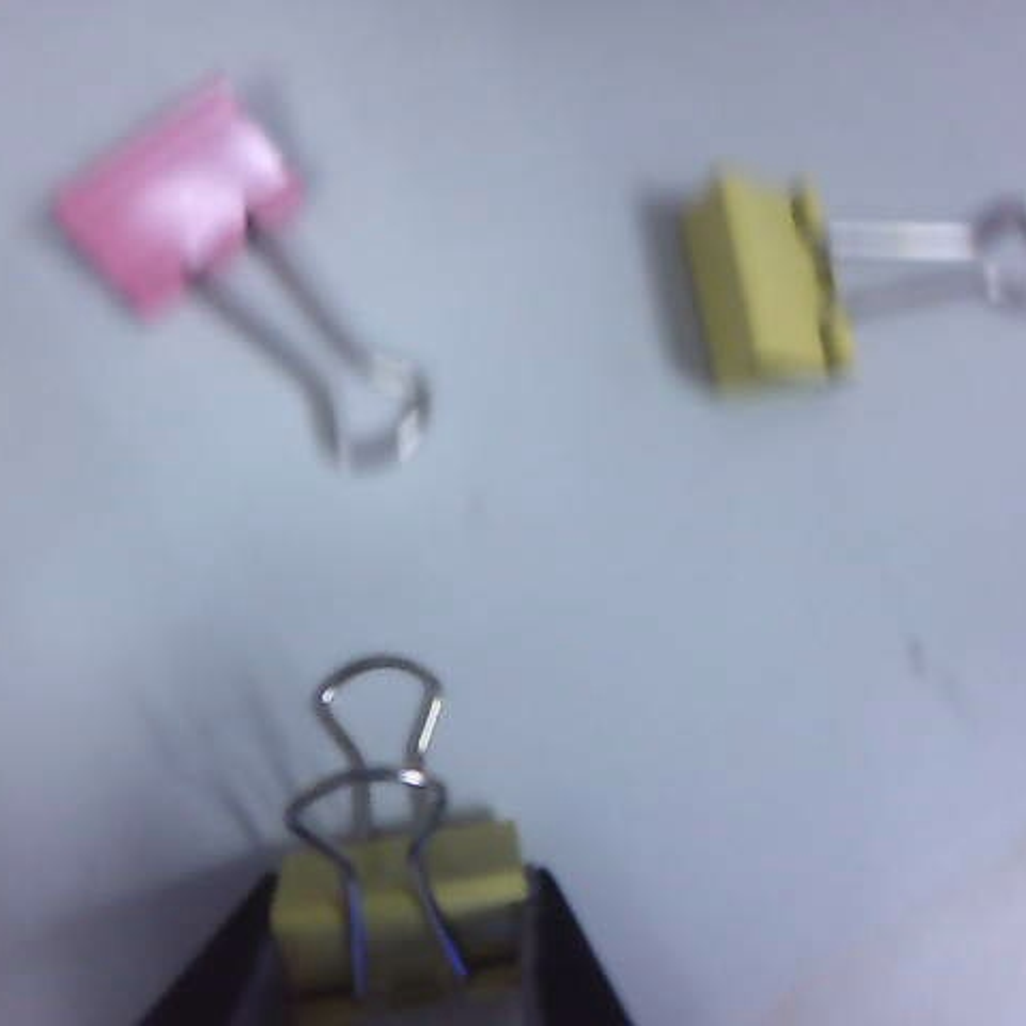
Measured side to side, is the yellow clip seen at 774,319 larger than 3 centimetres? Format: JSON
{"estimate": false}

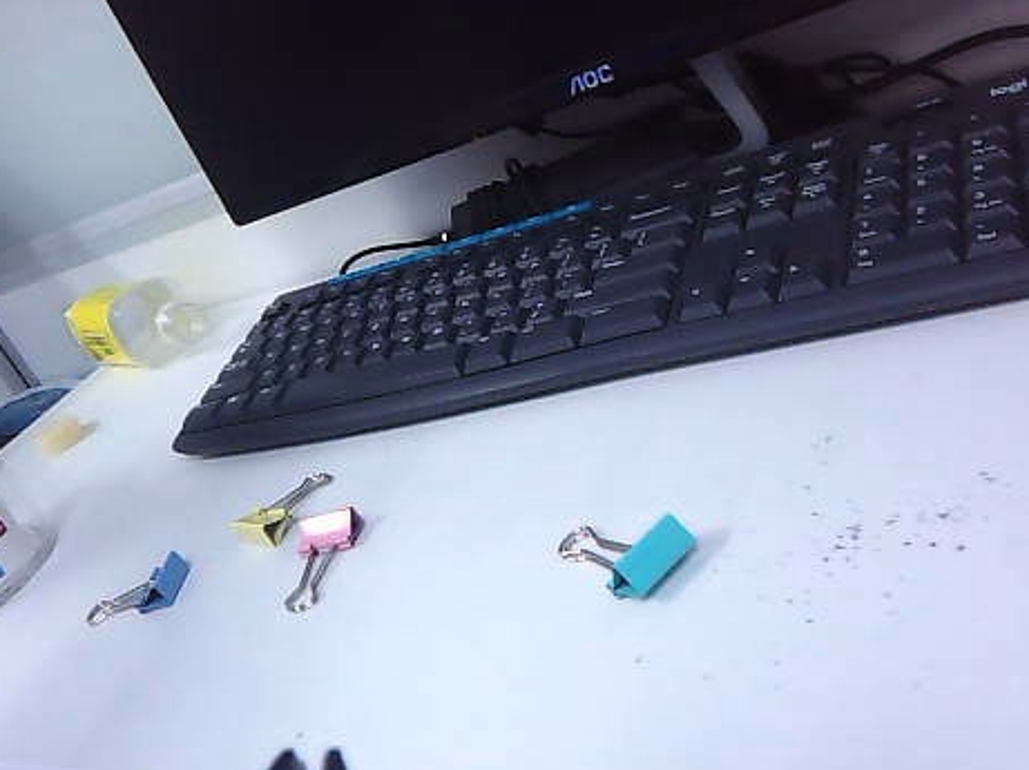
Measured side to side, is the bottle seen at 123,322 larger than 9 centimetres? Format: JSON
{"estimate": false}

